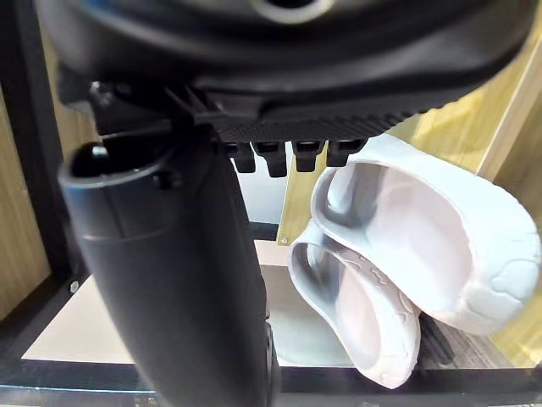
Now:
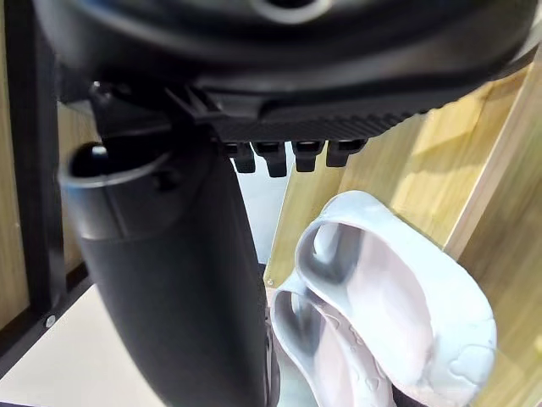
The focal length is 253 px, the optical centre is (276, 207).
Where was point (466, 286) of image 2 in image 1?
[510, 200]
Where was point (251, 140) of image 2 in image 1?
on the gripper
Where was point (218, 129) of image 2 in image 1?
on the gripper
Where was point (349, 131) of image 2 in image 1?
on the gripper
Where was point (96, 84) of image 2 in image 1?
on the gripper
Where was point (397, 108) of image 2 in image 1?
on the gripper
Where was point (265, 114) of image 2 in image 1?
on the gripper
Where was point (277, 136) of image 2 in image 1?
on the gripper
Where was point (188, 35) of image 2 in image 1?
on the gripper
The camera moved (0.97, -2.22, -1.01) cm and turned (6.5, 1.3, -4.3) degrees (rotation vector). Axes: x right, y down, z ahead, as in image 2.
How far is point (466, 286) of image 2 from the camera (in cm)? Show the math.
In image 1: (510, 200)
Lens distortion: small
Corrected for the turn = (510, 200) rotated by (-6.5, -1.3, 4.3) degrees = (500, 246)
Shift in y = 246 - 286 = -40 px
Pixels from centre = 246 - 207 = 39 px
Depth = (focal length * move down - pixels from centre * move ahead) / shift = (253 * (-2.22) - 39 * (-1.01)) / (-40) = (-561.66 - (-39.39)) / (-40) = -522.27 / (-40) = 13.1 cm
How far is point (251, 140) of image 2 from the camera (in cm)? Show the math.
In image 1: it moves with the camera, so can't triangulate
Depth ≈ 7.5 cm
